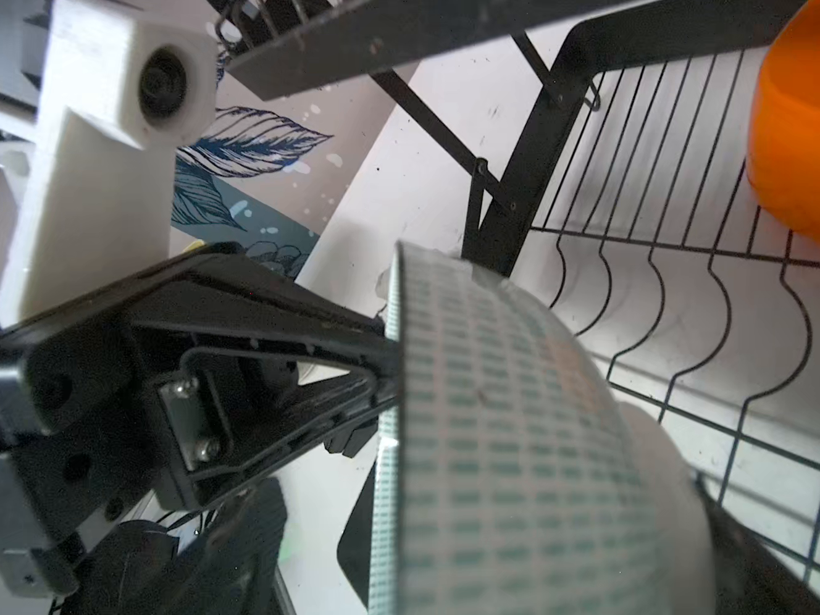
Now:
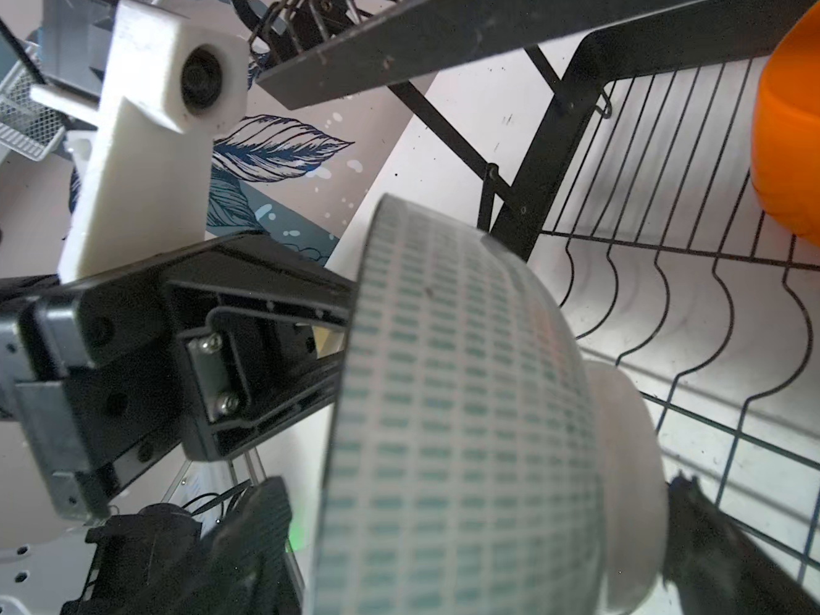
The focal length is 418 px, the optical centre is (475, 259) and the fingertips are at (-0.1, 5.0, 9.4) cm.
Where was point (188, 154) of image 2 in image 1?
[148, 170]
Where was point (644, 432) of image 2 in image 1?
[672, 459]
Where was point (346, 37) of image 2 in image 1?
[327, 18]
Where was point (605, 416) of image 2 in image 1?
[643, 453]
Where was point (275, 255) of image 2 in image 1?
[256, 280]
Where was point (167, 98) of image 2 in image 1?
[121, 110]
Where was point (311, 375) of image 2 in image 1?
[299, 408]
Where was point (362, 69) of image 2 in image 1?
[346, 54]
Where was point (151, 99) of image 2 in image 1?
[102, 112]
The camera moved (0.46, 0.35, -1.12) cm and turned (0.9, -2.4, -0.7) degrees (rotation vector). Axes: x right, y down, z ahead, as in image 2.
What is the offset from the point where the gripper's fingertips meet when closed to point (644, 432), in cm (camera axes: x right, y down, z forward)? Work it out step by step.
Match in image 1: (672, 459)
Lens distortion: small
Without the rotation = (672, 459) rotated by (-0.9, 2.4, 0.7) degrees = (693, 474)
Shift in x = 693 − 644 = 49 px
Pixels from centre = 693 − 475 = 218 px
Depth = (focal length × move right − pixels from centre × move ahead) / shift = (418 × 0.46 − 218 × (-1.12)) / 49 = (192.28 − (-244.16)) / 49 = 436.44 / 49 = 8.9 cm
Right of the camera ≈ 3.6 cm
Down from the camera ≈ 3.5 cm
From the fingertips = (right, down, depth) − fingertips = (3.6, 3.5, 8.9) − (-0.1, 5.0, 9.4) = (3.7, -1.5, -0.5) cm
Between the fingers? maybe
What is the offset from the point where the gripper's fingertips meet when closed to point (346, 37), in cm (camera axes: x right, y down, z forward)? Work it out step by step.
Match in image 1: (327, 18)
Lens distortion: small
Without the rotation = (327, 18) rotated by (-0.9, 2.4, 0.7) degrees = (350, 28)
Shift in y = 28 − 37 = -9 px, too small to triangulate
Estimated depth ≈ 11.7 cm
Right of the camera ≈ -3.6 cm
Down from the camera ≈ -5.8 cm
From the fingertips = (right, down, depth) − fingertips = (-3.6, -5.8, 11.7) − (-0.1, 5.0, 9.4) = (-3.5, -10.8, 2.3) cm
Between the fingers? no
